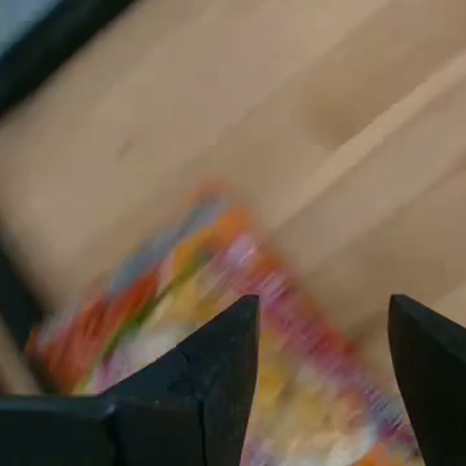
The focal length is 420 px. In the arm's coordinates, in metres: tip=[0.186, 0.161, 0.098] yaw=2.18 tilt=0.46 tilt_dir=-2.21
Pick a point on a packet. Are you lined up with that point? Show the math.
Packet: pixel (347, 434)
Spot straight below the gripper: (336, 293)
Gap right in the picture ~ 0.005 m
Gap up in the picture ~ -0.061 m
Picture right, in the arm's axes = (cos(yaw), sin(yaw)) = (cos(2.18), sin(2.18)) = (-0.572, 0.820)
Picture up, in the arm's axes = (-sin(yaw), cos(yaw)) = (-0.820, -0.572)
Move = gap right * picture right + gap up * picture up = 0.005 * (-0.572, 0.820) + (-0.061) * (-0.820, -0.572) = (0.047, 0.039) m
New position = tip + move = (0.186, 0.161) + (0.047, 0.039) = (0.233, 0.200) m
Length of the move = sqrt(0.047**2 + 0.039**2) = 0.061 m
Lined up (within 0.02 m)? 0.061 >= 0.02, so no
